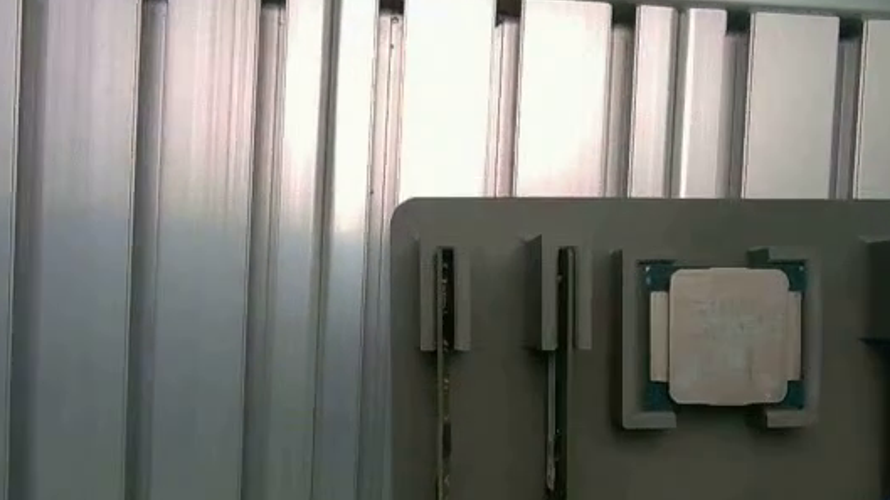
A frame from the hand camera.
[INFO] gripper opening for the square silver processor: 4.7 centimetres.
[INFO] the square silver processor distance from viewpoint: 20.7 centimetres.
